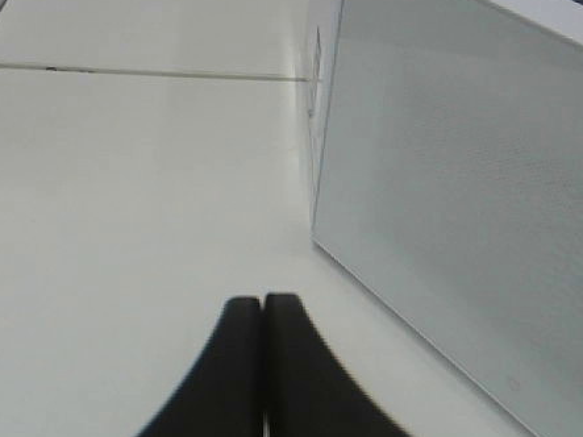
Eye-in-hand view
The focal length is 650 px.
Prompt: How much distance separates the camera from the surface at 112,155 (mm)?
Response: 579 millimeters

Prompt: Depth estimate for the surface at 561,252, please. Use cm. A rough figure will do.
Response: 34 centimeters

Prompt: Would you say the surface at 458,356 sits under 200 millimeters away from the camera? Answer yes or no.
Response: No

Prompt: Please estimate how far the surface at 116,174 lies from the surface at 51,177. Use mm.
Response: 55 millimeters

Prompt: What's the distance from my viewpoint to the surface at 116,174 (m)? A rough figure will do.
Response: 0.56 meters

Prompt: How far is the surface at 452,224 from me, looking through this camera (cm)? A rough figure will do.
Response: 39 centimeters

